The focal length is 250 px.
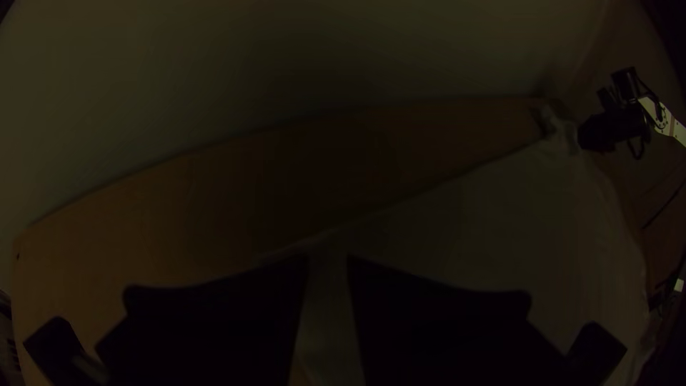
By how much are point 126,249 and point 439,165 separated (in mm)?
247

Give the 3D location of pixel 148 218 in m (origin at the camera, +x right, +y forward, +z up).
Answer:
(-0.121, 0.135, -0.015)

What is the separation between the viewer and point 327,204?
15.9cm

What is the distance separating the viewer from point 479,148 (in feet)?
0.71

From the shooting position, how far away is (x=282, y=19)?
0.13 m

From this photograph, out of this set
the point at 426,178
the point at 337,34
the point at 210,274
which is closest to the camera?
the point at 210,274

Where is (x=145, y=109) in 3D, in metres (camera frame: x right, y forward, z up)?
(-0.125, 0.128, 0.059)

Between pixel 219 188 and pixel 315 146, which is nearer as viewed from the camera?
pixel 219 188

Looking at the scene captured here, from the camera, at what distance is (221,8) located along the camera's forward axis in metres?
0.10

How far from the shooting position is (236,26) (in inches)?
4.58

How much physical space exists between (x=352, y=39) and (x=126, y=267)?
8.97 inches

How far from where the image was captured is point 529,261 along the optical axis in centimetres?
15.0

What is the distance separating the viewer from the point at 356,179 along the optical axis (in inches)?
6.82

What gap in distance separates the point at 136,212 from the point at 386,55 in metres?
0.24

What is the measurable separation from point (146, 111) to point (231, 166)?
0.253ft

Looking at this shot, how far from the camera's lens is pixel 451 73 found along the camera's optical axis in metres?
0.24

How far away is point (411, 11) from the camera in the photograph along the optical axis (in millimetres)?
154

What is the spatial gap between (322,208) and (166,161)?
0.422 feet

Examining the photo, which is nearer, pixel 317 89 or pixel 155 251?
pixel 155 251

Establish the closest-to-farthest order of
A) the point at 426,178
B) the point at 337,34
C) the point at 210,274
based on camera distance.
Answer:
the point at 210,274, the point at 337,34, the point at 426,178

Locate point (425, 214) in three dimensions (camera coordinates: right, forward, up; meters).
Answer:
(0.068, 0.163, -0.013)

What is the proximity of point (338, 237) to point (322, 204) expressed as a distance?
2.5cm
